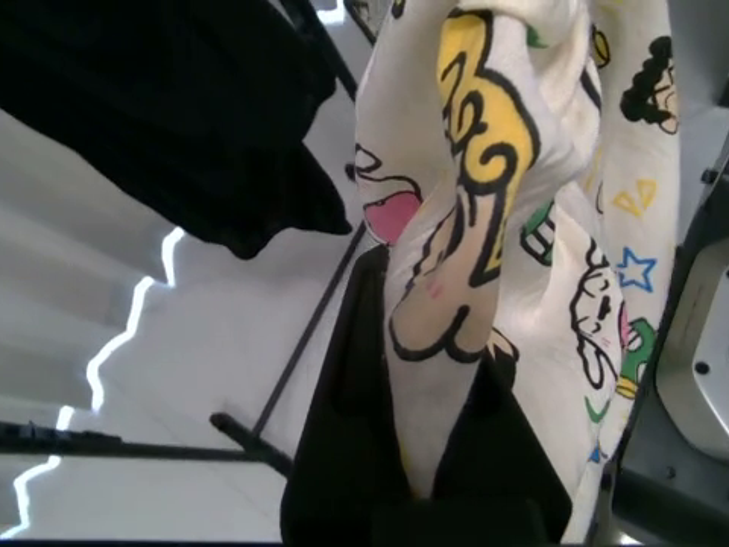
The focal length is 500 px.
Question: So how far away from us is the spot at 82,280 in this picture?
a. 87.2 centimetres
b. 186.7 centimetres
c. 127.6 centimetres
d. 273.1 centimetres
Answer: c.

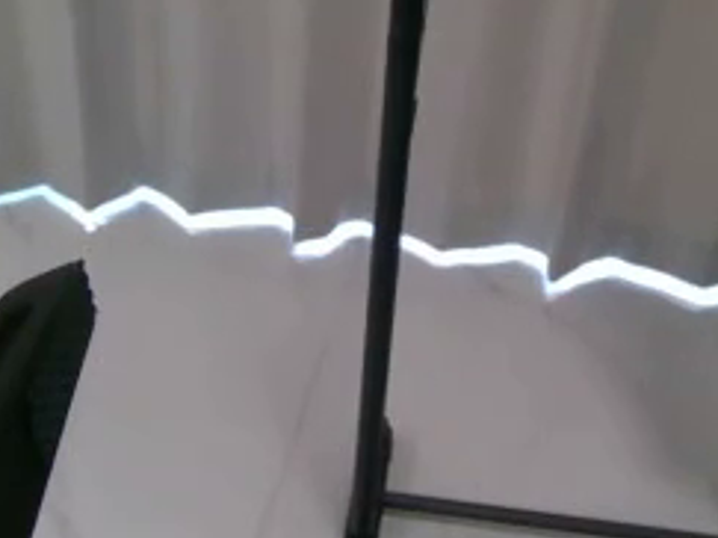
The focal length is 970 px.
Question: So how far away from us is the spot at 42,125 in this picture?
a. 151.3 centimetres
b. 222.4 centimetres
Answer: a.

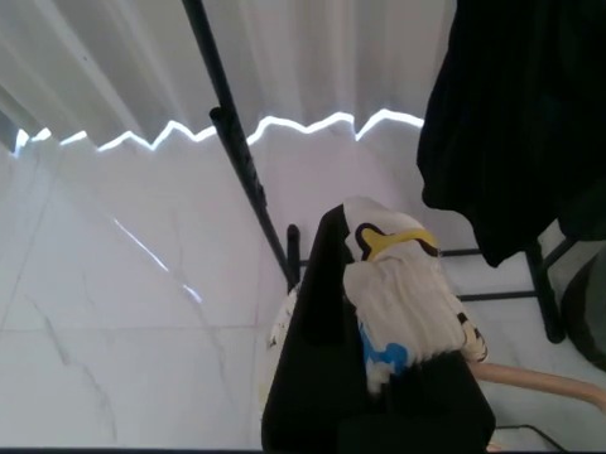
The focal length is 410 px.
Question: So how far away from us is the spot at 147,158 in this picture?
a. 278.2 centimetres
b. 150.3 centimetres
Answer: b.

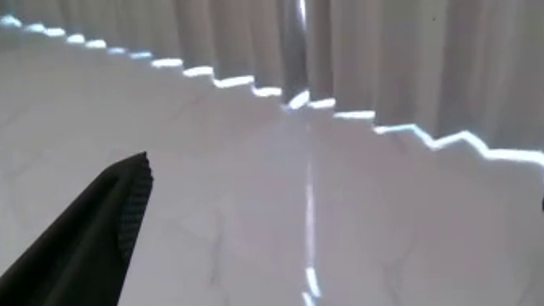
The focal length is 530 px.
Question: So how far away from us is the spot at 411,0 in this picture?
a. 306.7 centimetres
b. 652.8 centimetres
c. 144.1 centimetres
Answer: c.

